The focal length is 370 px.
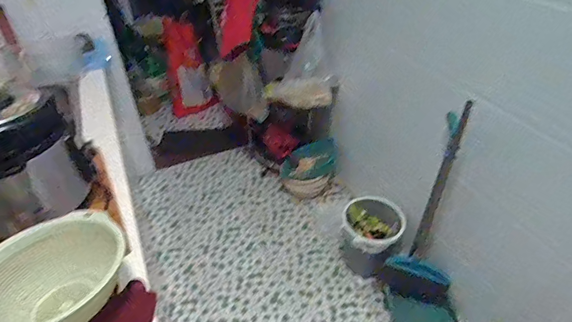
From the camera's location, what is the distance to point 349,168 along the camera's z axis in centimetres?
212.4

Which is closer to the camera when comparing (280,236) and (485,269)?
(485,269)

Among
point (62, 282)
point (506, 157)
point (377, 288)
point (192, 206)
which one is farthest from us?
point (192, 206)

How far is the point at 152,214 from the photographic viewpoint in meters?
2.137

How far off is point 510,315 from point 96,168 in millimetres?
1515

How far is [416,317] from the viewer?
160.3 centimetres

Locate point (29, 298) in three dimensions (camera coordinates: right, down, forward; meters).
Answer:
(-0.448, 0.240, 0.651)

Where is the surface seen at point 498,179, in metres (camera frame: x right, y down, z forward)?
(0.691, 0.059, 1.207)

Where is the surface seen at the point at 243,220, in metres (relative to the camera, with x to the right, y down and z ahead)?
(-0.241, 0.335, 2.093)

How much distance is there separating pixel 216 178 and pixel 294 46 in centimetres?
98.5

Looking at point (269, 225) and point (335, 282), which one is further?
point (269, 225)

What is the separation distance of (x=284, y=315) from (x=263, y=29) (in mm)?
1385

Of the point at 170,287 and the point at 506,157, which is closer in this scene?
the point at 506,157

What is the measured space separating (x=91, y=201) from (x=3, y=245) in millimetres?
282

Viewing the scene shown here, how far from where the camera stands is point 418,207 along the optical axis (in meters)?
1.914

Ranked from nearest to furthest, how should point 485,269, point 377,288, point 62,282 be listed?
point 62,282 → point 485,269 → point 377,288

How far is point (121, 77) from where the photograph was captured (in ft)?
6.657

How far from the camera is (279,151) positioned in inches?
90.03

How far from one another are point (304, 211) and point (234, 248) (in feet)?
1.475

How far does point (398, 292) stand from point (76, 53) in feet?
6.006

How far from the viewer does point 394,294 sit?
1673 millimetres

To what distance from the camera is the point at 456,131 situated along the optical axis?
118.3cm

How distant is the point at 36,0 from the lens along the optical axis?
5.370 feet
